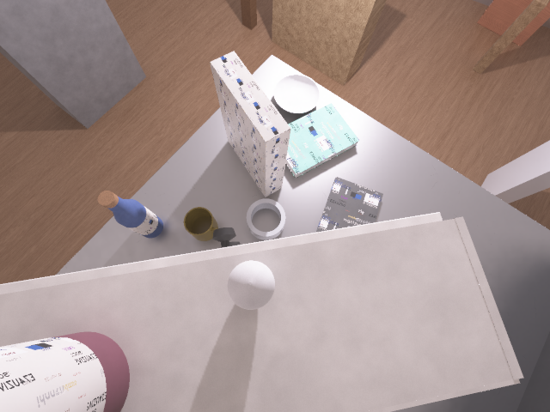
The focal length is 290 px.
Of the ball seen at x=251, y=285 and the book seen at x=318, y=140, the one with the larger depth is the book.
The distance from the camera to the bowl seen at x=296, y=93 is 89.8 cm.
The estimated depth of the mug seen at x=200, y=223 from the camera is 76.5 cm.
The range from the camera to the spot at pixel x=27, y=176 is 161.3 cm.
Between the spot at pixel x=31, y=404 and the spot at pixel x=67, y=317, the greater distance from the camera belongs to the spot at pixel x=67, y=317.
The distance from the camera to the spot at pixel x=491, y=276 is 75.3 cm.
